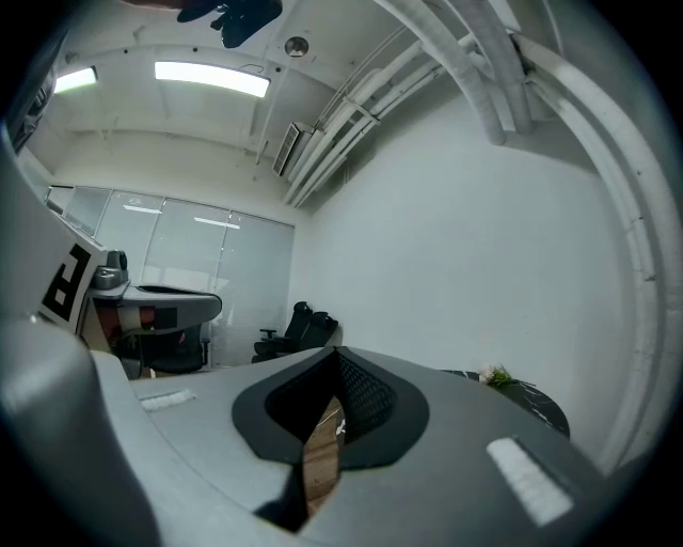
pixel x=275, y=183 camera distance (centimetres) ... 231.6
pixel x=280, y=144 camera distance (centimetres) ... 193.7
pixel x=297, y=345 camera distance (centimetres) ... 168.3
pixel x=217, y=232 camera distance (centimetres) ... 179.6
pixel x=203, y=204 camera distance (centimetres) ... 169.5
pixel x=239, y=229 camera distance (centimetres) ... 196.8
